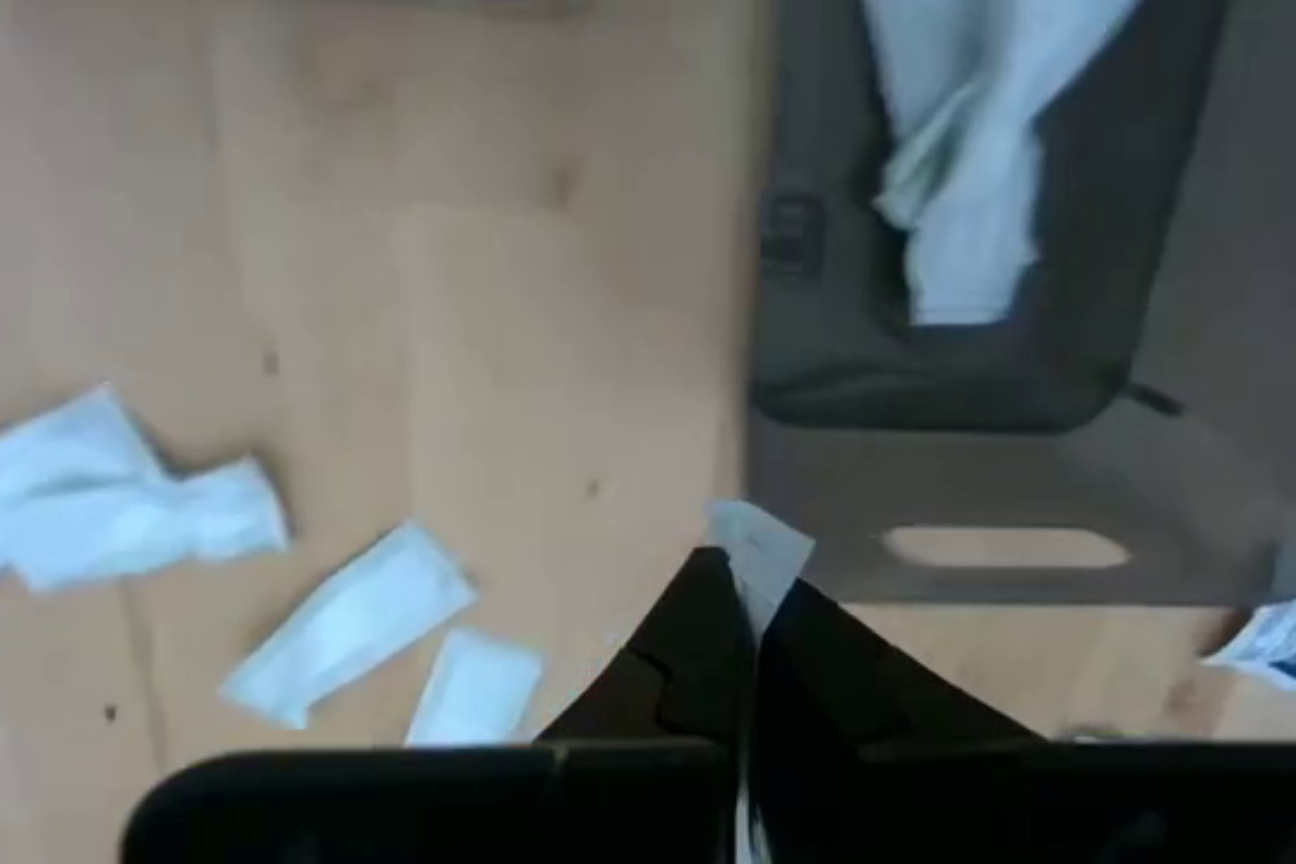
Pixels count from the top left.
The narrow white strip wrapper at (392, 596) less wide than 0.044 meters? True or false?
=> true
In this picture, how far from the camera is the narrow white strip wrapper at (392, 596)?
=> The camera is 0.250 meters from the narrow white strip wrapper at (392, 596).
